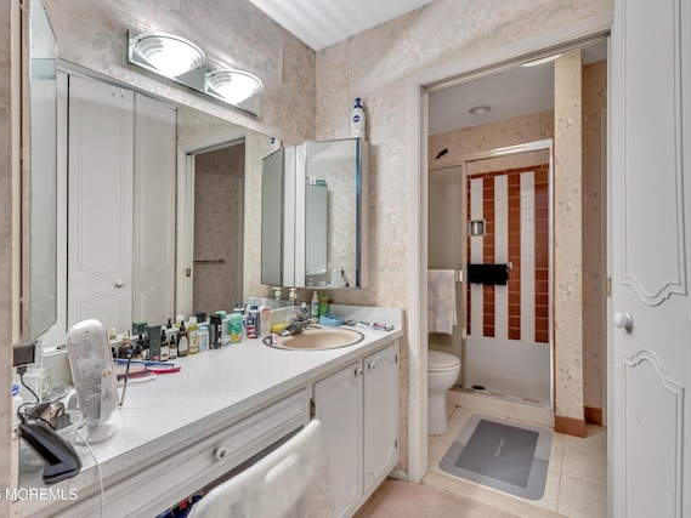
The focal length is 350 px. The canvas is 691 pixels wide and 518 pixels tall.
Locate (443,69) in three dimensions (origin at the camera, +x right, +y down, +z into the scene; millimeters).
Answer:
(483, -932, 1699)

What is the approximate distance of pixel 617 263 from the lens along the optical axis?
1172mm

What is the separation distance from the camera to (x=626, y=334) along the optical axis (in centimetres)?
106

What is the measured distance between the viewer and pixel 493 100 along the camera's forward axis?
2789 millimetres

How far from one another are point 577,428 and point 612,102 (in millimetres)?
1983

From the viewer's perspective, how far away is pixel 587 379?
238cm

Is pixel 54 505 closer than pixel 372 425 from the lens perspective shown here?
Yes

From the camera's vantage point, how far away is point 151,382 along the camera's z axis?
1.05 metres

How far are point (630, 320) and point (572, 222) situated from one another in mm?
1452

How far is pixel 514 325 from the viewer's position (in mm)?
3210

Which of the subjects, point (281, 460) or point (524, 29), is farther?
point (524, 29)

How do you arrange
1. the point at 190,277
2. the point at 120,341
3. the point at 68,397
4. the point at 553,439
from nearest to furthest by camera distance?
the point at 68,397 < the point at 120,341 < the point at 190,277 < the point at 553,439

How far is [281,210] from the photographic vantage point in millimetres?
1936

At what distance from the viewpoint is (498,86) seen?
8.47 feet

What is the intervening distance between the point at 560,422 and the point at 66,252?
2794mm

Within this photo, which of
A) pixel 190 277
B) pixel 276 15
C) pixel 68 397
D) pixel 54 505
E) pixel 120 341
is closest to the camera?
pixel 54 505

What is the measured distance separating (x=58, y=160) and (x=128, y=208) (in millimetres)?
249

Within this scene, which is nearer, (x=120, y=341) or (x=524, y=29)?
(x=120, y=341)

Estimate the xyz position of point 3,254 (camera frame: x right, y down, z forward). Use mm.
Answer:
(-487, -7, 490)

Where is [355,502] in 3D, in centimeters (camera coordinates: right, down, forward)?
(4, 102, 145)

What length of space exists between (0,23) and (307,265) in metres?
1.59

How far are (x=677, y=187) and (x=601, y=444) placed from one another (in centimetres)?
212

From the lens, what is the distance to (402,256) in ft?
6.03
